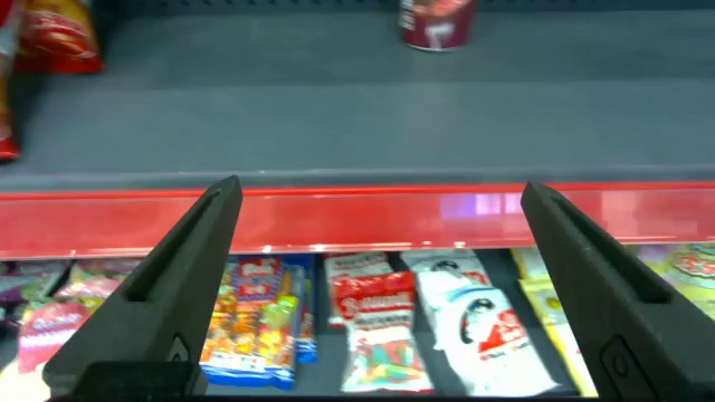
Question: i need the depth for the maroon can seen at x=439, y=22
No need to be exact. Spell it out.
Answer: twelve inches

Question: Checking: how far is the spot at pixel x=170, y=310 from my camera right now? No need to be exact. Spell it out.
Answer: three inches

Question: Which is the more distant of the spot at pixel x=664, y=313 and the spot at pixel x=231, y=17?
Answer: the spot at pixel x=231, y=17

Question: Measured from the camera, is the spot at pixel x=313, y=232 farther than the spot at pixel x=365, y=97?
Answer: no

